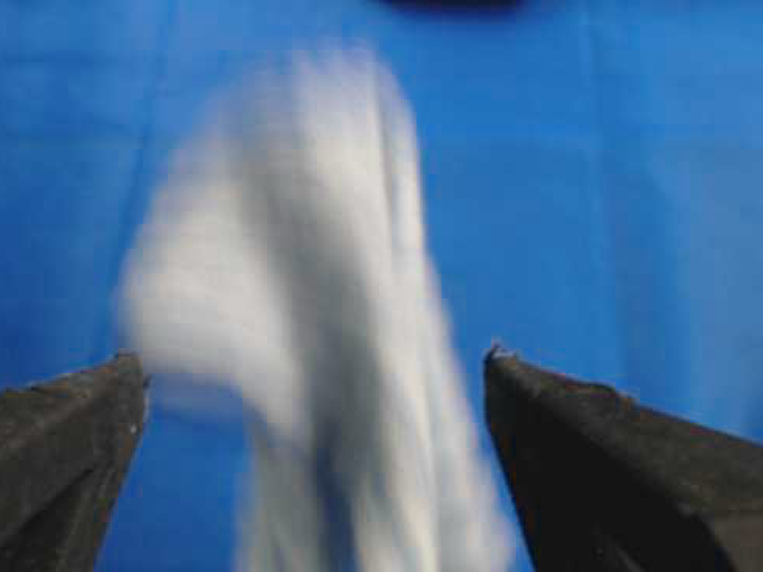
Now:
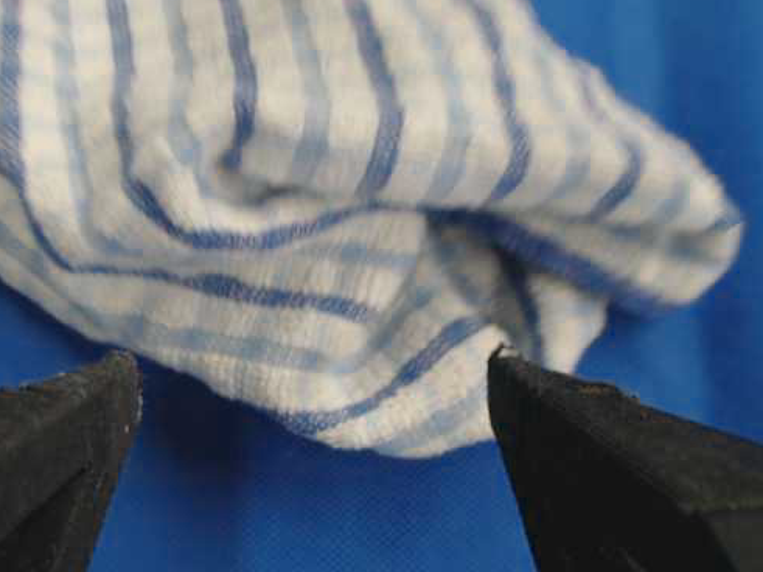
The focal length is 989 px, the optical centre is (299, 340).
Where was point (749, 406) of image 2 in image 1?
hidden
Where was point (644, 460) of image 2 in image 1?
on the gripper
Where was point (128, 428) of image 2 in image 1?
on the gripper
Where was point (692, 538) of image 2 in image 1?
on the gripper
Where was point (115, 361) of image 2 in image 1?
on the gripper
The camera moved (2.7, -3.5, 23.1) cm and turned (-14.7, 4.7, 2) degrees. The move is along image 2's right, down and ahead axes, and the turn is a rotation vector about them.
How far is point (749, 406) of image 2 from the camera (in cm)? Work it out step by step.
Match in image 1: hidden, so can't triangulate
Depth ≈ 22.8 cm
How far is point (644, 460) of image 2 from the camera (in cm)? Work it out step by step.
Match in image 1: it moves with the camera, so can't triangulate
Depth ≈ 10.6 cm
